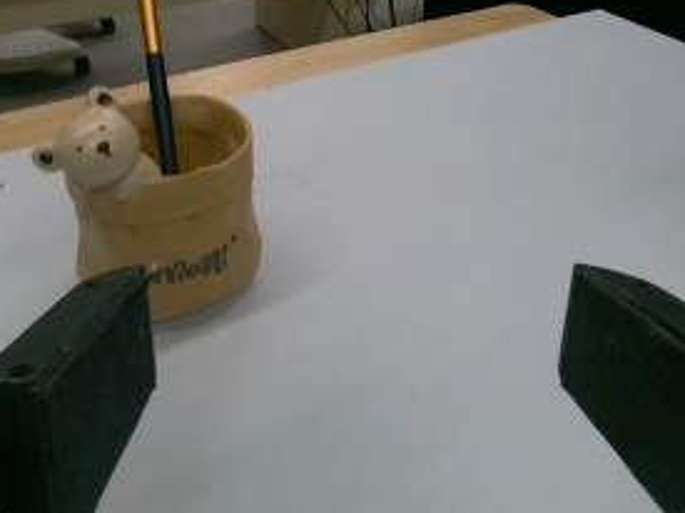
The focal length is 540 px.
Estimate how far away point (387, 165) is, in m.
0.348
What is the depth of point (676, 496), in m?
0.074
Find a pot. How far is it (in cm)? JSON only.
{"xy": [175, 215], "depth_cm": 21.1}
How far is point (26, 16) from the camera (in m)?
1.213
